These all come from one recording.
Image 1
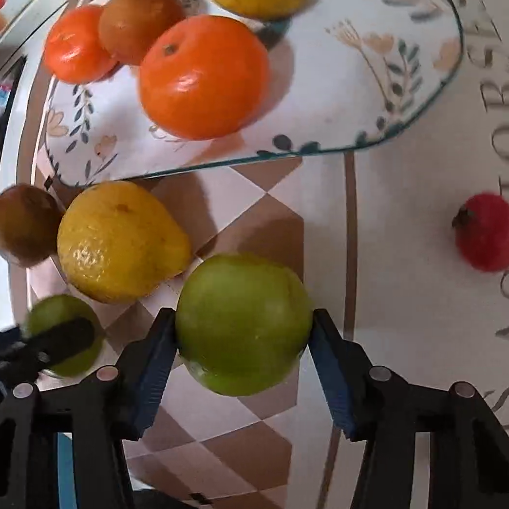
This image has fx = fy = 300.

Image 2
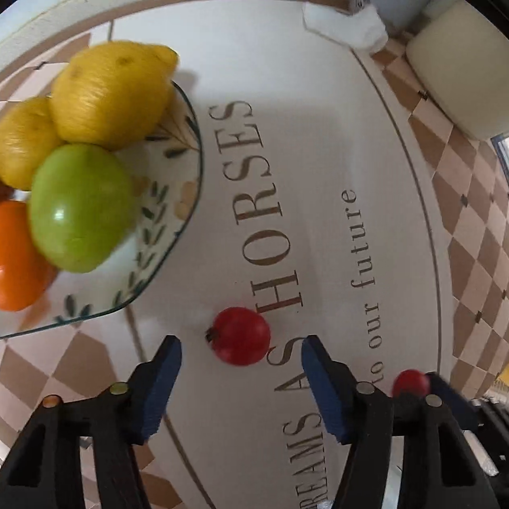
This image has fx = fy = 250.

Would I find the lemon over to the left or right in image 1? left
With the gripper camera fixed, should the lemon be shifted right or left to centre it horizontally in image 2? right
